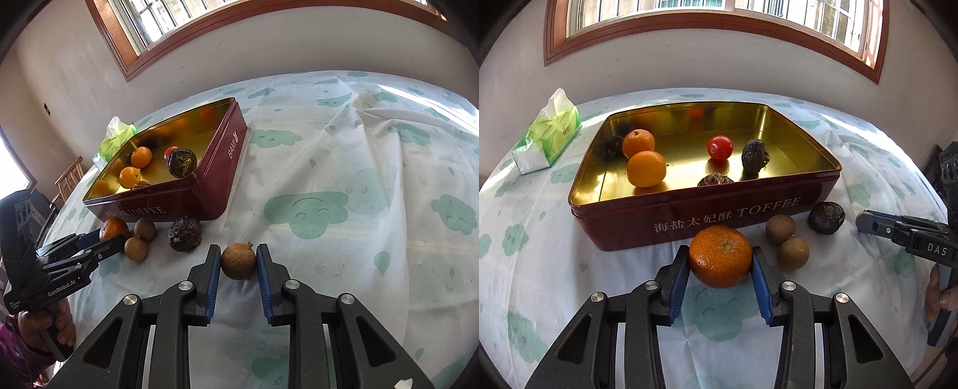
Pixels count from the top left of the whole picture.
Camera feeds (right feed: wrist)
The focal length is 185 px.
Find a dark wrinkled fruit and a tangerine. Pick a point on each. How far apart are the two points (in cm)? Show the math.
Dark wrinkled fruit: at (826, 221), depth ≈ 14.2 cm
Tangerine: at (720, 263), depth ≈ 10.0 cm
Offset in the image plane ≈ 9.6 cm
Depth offset = 14.2 − 10.0 = 4.2 cm
Distance = √(offset in the image plane² + depth offset²) = √(9.6² + 4.2²) = 10.5 cm
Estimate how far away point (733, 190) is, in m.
0.118
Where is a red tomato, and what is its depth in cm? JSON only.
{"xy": [720, 148], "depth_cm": 19.9}
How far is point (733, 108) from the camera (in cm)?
24.8
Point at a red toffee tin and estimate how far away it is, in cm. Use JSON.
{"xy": [706, 215], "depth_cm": 12.7}
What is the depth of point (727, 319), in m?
0.101
